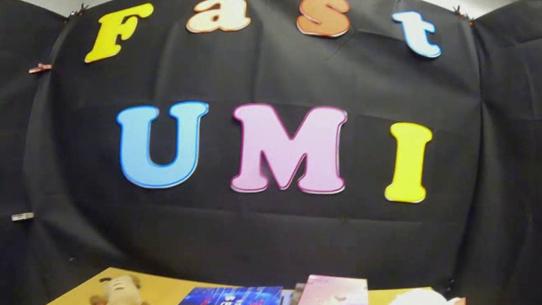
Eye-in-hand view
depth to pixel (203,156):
33.8 inches
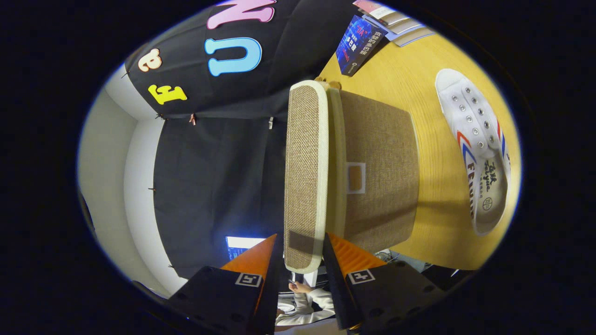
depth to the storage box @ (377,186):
7.0 inches
